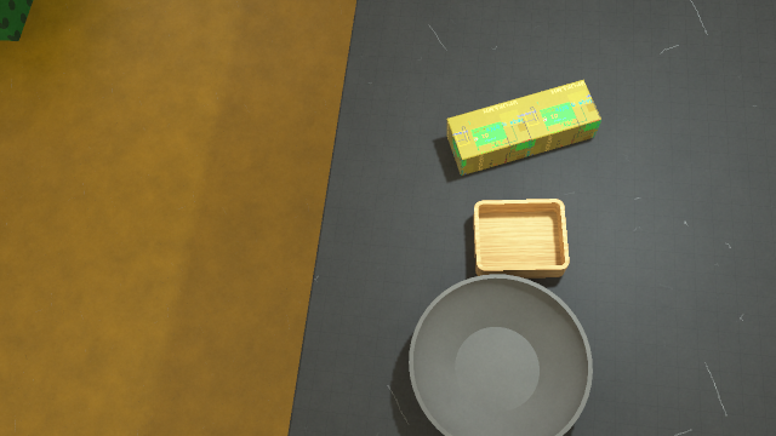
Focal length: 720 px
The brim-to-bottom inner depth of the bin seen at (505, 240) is 2 cm.
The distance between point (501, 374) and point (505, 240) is 12 cm.
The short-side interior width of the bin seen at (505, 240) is 6 cm.
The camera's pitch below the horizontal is 68°.
